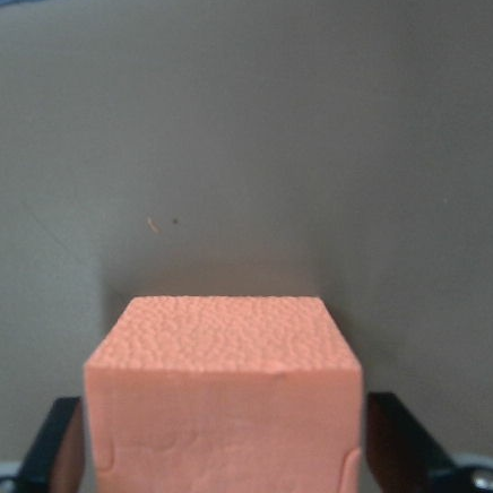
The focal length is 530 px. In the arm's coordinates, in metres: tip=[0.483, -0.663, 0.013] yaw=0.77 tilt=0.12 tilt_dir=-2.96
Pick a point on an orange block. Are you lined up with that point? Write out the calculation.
Orange block: pixel (217, 394)
Spot straight below the gripper: (222, 412)
Offset right in the picture ~ 0.001 m
Offset up in the picture ~ 0.023 m
Picture right, in the arm's axes = (cos(yaw), sin(yaw)) = (cos(0.77), sin(0.77)) = (0.718, 0.696)
Picture up, in the arm's axes = (-sin(yaw), cos(yaw)) = (-0.696, 0.718)
Move = offset right * picture right + offset up * picture up = 0.001 * (0.718, 0.696) + 0.023 * (-0.696, 0.718) = (-0.015, 0.017) m
Goal = tip + move = (0.483, -0.663) + (-0.015, 0.017) = (0.468, -0.646) m
Length of the move = sqrt((-0.015)**2 + 0.017**2) = 0.023 m
Lined up (within 0.02 m)? 0.023 >= 0.02, so no
